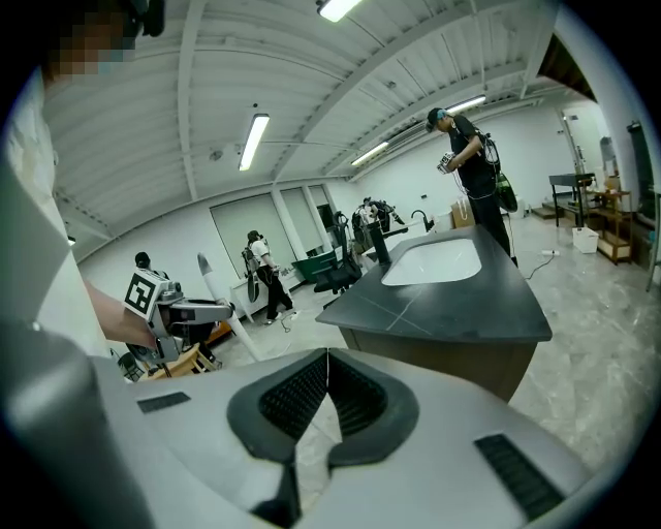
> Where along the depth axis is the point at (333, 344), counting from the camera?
1.40 metres
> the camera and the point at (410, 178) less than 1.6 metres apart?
no
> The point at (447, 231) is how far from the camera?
0.74 metres
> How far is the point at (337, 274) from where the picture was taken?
1.76 metres
